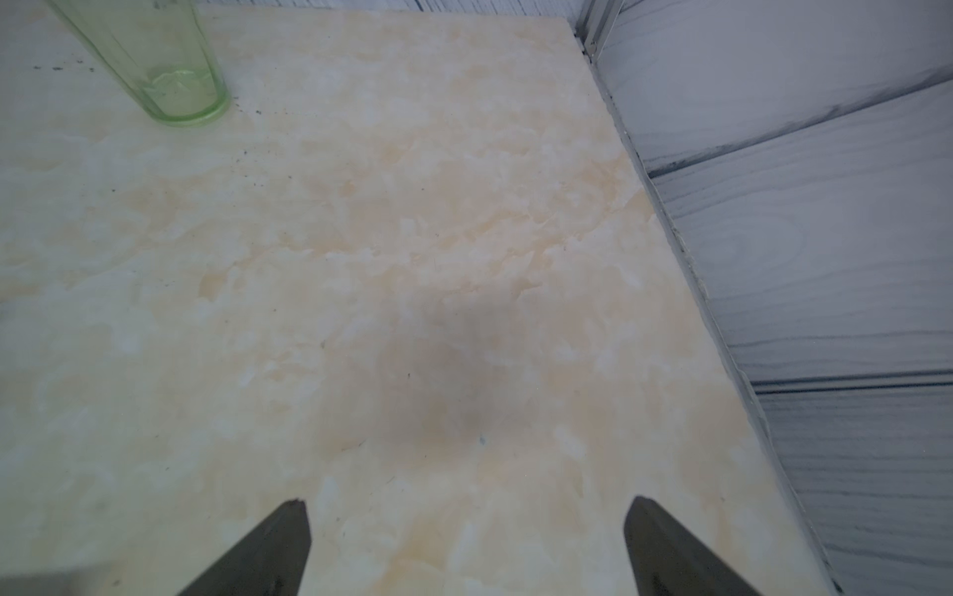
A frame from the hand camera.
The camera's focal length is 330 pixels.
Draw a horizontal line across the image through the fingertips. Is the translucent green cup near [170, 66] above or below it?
The translucent green cup near [170, 66] appears above the fingertips in the image.

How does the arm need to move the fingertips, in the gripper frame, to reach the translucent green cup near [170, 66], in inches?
Shift 7.9 inches to the left, 4.8 inches up and 7.8 inches forward.

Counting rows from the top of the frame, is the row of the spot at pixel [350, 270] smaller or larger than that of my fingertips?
The row number is smaller for the spot at pixel [350, 270].

